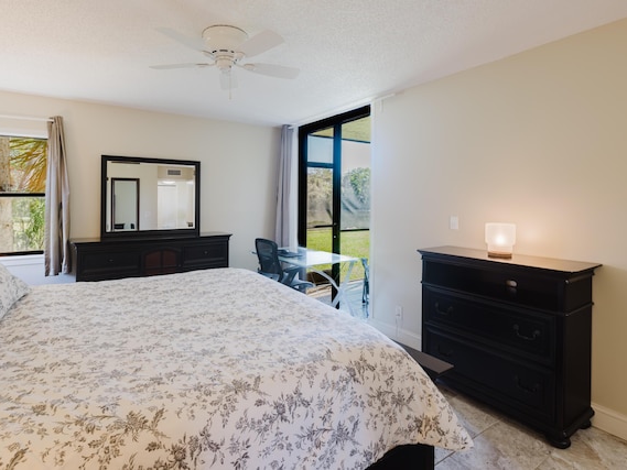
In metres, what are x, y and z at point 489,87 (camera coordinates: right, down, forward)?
(1.33, -1.11, 2.73)

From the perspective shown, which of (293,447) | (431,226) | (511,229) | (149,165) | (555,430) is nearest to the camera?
(293,447)

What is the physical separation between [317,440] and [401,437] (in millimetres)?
413

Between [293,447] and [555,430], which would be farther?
[555,430]

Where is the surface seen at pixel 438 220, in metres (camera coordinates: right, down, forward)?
(1.08, -0.12, 3.12)

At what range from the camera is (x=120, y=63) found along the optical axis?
2.63 meters

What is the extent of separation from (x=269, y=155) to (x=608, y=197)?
3718 millimetres

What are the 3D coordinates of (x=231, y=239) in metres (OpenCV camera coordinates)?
(-1.09, 0.06, 4.65)

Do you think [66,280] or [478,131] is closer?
[478,131]

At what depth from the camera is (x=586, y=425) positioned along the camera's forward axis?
221 cm

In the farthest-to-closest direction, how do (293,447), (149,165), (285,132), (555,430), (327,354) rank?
(285,132) > (149,165) > (555,430) > (327,354) > (293,447)

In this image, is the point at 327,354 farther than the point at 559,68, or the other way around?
the point at 559,68

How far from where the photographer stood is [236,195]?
4.66 meters

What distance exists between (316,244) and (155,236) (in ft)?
6.58

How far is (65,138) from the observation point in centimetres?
355

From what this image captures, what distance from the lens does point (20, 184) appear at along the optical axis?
11.5 ft

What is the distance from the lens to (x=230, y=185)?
461 cm

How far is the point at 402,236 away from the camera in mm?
3403

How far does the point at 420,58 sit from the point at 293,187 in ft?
8.17

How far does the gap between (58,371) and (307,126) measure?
4.13 m

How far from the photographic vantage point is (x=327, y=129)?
14.8 ft

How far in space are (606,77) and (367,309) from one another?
3.04 m

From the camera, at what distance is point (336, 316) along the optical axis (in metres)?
1.75
